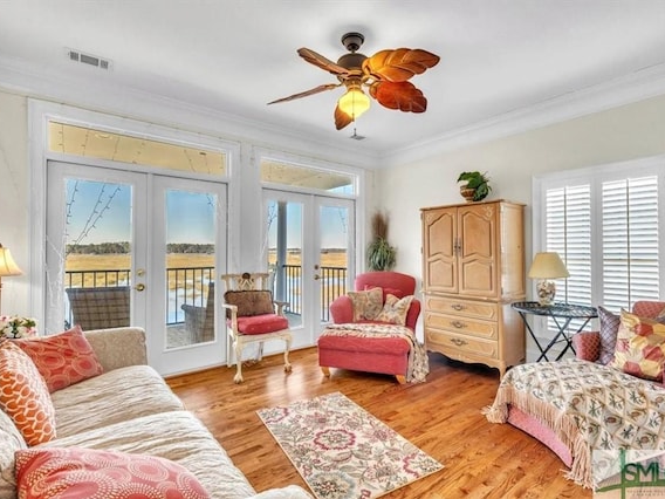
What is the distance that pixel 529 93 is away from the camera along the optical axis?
337 centimetres

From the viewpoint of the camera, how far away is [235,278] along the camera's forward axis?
13.2 ft

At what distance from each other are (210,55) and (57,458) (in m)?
2.75

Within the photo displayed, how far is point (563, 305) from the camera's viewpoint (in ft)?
11.0

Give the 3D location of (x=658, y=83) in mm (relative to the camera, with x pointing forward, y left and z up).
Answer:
(2918, -2698, 1369)

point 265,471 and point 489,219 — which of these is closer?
point 265,471

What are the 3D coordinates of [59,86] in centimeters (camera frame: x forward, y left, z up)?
(309, 232, 139)

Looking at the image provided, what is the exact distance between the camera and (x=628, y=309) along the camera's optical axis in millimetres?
3088

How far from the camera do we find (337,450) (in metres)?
2.26

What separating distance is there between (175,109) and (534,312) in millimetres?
3933

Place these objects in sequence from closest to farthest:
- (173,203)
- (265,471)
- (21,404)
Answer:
1. (21,404)
2. (265,471)
3. (173,203)

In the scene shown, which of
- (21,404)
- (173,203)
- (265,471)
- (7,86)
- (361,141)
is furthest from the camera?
(361,141)

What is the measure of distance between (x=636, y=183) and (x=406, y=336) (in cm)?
240

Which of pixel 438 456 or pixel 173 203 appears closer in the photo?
pixel 438 456

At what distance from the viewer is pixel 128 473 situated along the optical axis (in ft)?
2.92

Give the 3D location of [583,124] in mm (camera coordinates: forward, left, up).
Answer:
(3368, -2391, 1185)

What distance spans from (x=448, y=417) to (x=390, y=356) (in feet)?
2.54

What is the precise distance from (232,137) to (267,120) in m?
0.44

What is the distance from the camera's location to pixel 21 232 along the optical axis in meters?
2.97

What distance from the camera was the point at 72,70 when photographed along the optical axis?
303 cm

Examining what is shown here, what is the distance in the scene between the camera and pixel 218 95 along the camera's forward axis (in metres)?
3.47

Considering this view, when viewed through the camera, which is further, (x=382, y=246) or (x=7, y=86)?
(x=382, y=246)

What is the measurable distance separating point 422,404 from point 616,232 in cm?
230
